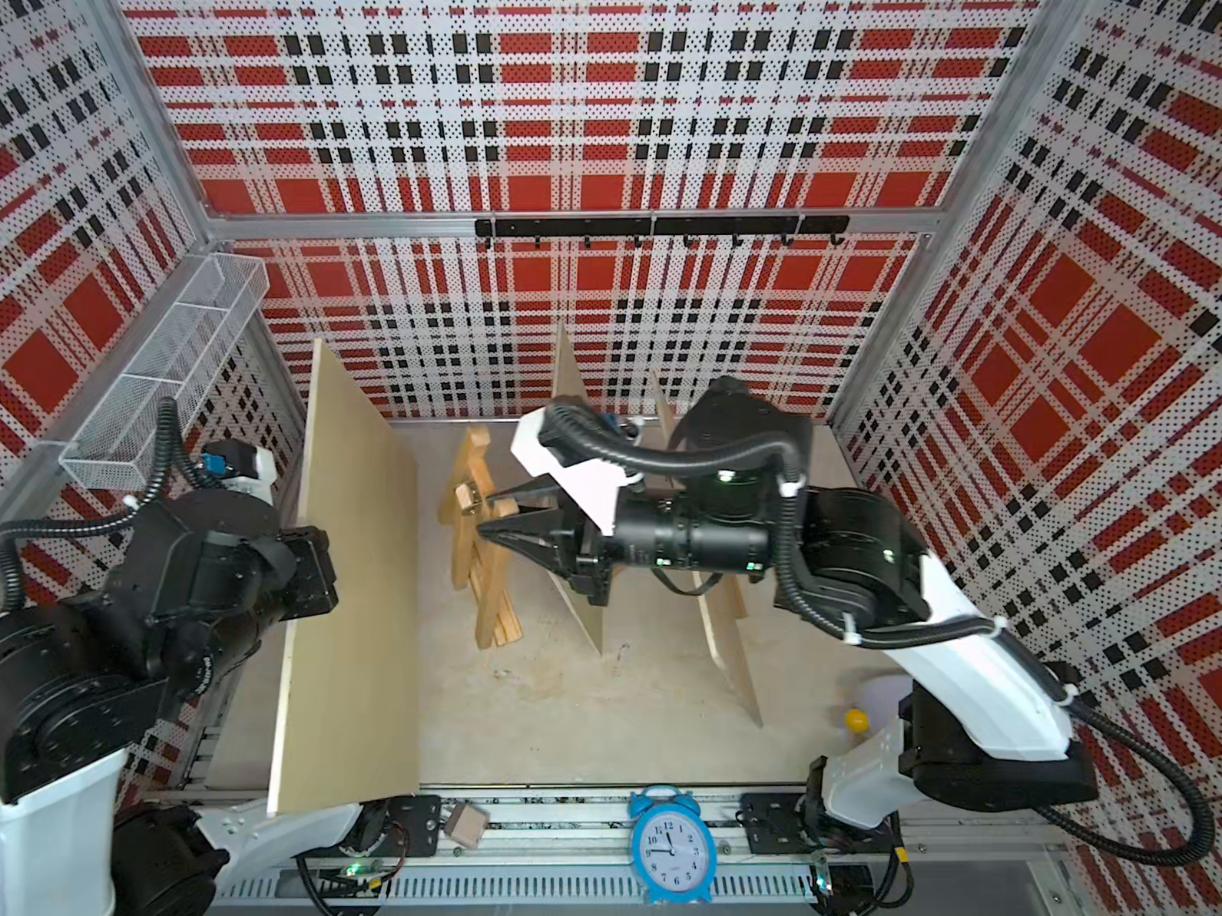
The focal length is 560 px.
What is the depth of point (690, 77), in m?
0.77
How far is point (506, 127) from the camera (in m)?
0.82
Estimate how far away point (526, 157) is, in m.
0.85
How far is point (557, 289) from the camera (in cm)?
103.7
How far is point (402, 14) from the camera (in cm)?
71.4
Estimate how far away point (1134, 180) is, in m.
0.64
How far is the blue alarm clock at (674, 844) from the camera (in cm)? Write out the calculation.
Real size ≈ 10.1 cm
Opposite edges: (635, 847), (714, 841)
Size in the image = √((714 − 635)² + (847 − 841)²) = 79 px
Distance = focal length × real size ÷ size in the image = 560 × 10.1 ÷ 79 = 71.6 cm
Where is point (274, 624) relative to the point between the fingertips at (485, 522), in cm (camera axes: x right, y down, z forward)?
-15.8, 7.7, -1.2
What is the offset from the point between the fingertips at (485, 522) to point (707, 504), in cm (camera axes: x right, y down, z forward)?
14.3, -1.9, -10.6
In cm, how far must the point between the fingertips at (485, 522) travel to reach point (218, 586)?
18.3
